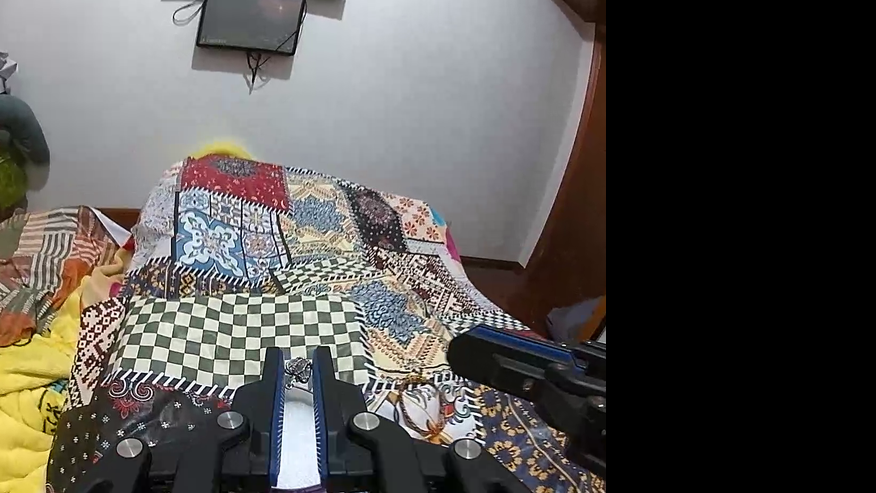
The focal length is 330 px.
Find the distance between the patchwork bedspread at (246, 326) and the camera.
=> 0.33 m.
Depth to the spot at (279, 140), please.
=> 1.42 m.
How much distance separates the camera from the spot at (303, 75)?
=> 1.28 m.
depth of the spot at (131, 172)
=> 1.33 m.
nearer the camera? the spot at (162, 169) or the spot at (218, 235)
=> The spot at (218, 235).
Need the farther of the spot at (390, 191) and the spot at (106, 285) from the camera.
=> The spot at (390, 191).
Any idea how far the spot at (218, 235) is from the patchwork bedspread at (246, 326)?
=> 0.27 m.
